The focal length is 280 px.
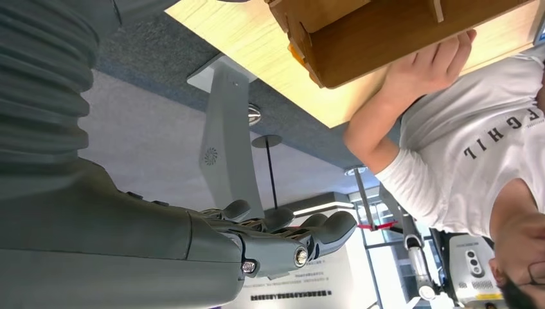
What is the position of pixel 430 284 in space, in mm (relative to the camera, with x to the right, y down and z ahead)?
(935, 749, 1621)

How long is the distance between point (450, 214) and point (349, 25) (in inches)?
25.15

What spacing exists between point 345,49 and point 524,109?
72.6 cm

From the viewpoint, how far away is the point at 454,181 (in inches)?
26.90

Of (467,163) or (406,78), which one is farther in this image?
(467,163)

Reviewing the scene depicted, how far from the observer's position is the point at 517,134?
668 mm

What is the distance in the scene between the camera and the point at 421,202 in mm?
695

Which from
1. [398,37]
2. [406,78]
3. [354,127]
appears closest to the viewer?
[398,37]

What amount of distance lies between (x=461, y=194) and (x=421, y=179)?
10.3cm

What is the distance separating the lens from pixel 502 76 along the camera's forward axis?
66.2cm

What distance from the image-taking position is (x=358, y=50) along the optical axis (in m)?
0.230

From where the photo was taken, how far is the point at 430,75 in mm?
387

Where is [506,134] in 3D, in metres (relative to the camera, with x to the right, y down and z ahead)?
(0.578, -0.058, 0.674)

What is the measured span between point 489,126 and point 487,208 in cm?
20.3

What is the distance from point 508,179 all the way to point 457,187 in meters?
0.111

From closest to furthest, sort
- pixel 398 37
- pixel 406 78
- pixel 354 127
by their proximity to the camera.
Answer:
pixel 398 37 → pixel 406 78 → pixel 354 127

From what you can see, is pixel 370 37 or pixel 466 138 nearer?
pixel 370 37

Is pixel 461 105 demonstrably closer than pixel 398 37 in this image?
No

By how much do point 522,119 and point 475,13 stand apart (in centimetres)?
68.3

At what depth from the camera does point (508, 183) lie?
66.2 cm

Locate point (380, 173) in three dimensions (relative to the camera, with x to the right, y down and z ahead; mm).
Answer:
(272, 39, 696)

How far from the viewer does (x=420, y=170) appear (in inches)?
27.17

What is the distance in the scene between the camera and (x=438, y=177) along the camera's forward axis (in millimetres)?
691
